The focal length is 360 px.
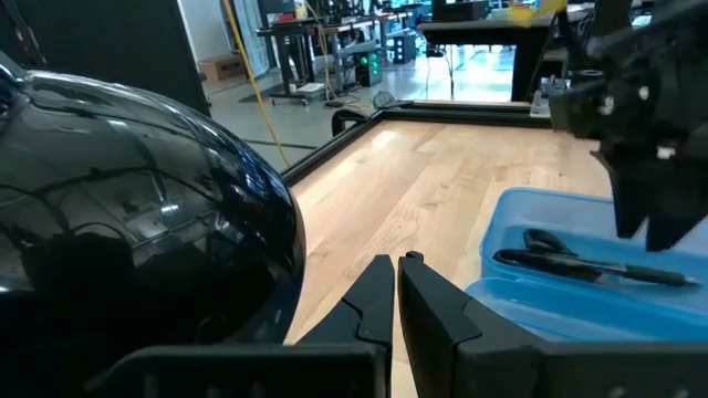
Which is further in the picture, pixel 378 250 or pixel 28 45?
pixel 28 45

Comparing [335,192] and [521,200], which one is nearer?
[521,200]

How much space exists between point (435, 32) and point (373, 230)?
1.01 m

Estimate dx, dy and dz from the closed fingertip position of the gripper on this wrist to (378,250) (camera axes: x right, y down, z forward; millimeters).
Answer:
(12, 30, 259)

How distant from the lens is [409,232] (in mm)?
392

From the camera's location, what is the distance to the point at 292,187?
529 millimetres

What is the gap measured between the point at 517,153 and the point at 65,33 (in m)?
2.06

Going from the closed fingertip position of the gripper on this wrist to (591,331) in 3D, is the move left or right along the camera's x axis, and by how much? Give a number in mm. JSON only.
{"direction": "right", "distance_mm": 150}

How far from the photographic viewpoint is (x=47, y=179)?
80 millimetres

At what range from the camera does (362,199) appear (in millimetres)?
470

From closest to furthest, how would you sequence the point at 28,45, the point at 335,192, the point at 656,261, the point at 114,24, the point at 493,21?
the point at 656,261
the point at 335,192
the point at 493,21
the point at 28,45
the point at 114,24

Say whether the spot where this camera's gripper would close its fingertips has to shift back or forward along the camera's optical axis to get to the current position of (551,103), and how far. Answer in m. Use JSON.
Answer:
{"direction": "forward", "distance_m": 0.152}

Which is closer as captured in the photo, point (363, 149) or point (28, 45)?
point (363, 149)

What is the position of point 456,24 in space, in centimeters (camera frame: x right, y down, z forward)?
(31.3, -56.1, 112.1)

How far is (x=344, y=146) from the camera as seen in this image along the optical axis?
65.3 cm

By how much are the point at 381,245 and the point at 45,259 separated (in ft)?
1.03

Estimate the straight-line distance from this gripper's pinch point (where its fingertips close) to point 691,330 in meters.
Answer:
0.23

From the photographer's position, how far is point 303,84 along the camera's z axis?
4586 millimetres

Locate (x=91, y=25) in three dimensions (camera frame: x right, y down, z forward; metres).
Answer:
(-1.292, -0.862, 1.724)

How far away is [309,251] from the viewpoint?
1.245ft

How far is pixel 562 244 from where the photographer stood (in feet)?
1.03

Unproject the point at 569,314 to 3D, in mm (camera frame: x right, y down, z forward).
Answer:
(150, 79, 251)

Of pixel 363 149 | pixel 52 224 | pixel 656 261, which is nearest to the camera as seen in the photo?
pixel 52 224

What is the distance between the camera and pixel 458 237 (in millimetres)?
374

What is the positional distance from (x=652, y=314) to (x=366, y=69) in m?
4.60

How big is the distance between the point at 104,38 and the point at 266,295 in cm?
224.5

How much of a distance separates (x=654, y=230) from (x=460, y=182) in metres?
0.24
